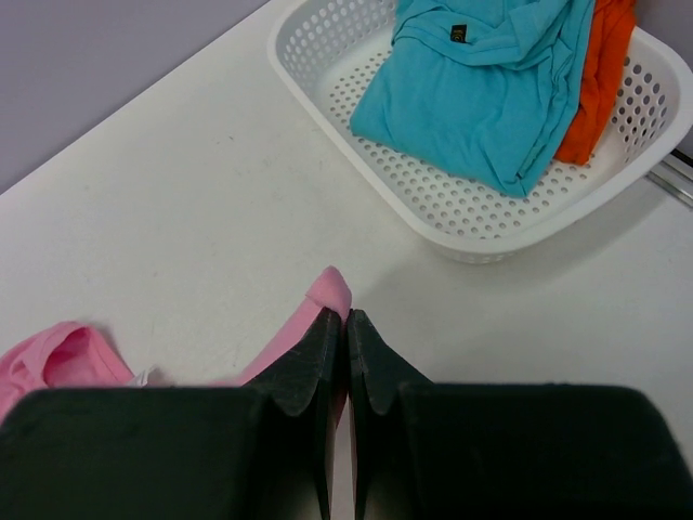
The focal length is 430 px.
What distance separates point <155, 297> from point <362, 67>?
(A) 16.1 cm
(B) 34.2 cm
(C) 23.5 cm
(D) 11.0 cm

B

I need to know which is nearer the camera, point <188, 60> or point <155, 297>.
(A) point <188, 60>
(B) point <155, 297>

B

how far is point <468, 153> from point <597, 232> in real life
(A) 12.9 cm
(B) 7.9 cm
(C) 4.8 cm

A

